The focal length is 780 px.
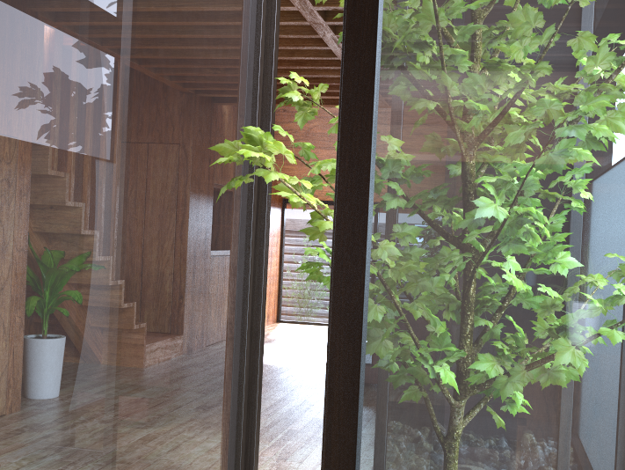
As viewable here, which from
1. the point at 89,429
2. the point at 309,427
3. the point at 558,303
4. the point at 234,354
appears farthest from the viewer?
the point at 309,427

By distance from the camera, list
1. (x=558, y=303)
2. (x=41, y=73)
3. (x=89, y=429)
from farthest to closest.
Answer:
(x=89, y=429) > (x=41, y=73) > (x=558, y=303)

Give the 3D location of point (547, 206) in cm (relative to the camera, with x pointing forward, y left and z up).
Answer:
(103, -31, 4)

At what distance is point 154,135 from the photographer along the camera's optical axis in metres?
2.36

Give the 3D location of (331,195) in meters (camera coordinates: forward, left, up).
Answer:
(2.26, -0.06, 0.11)

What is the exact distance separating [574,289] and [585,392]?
14 centimetres

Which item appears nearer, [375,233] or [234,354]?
[375,233]

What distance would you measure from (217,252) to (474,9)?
78.3 inches

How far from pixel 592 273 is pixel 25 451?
4.43 feet

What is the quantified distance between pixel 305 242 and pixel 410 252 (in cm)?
871

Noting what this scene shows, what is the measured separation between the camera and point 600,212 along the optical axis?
1.02 metres

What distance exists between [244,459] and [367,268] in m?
2.39

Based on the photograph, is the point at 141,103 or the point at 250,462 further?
the point at 250,462

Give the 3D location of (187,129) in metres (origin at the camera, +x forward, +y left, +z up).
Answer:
(2.60, 0.41, 0.35)

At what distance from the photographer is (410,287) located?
107 cm

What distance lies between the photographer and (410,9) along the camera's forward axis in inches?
42.5

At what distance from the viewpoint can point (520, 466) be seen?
1.03 meters

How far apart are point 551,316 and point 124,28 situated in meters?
1.55

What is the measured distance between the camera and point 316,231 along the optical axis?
1.82 m

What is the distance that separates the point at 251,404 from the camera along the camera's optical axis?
326cm

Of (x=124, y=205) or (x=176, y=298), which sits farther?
(x=176, y=298)

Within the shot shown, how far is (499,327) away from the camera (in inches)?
41.1

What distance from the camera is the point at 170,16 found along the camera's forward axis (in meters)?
2.43
